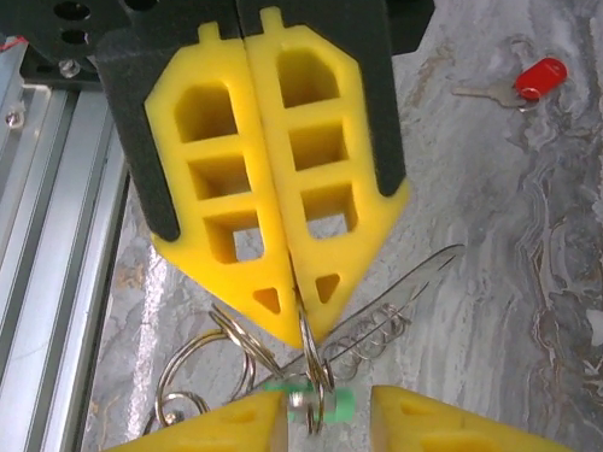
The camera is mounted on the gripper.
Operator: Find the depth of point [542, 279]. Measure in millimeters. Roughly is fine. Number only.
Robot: 281
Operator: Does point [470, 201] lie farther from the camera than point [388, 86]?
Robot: Yep.
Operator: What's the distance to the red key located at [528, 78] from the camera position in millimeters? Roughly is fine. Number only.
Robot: 332
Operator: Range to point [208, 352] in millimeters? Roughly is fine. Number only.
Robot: 266
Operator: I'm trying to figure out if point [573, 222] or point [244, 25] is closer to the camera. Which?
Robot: point [244, 25]
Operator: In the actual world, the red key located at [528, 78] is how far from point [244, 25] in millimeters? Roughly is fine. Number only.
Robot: 311
